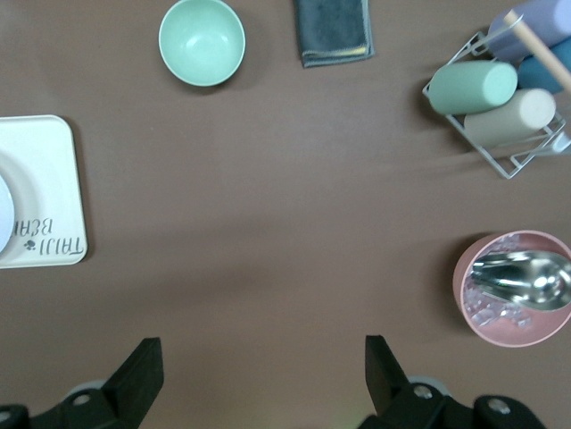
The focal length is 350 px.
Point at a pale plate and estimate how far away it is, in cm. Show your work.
Pixel: (38, 167)
Edge pixels: (43, 115), (43, 265)
Span in the image = 265 - 115 = 150 px
Physical span ≈ 27.3 cm
Distance = focal length × physical span / span in the image = 350 × 27.3 / 150 = 63.7 cm
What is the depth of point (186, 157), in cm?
61.6
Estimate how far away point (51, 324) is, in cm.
65.7
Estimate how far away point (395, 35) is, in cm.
58.7
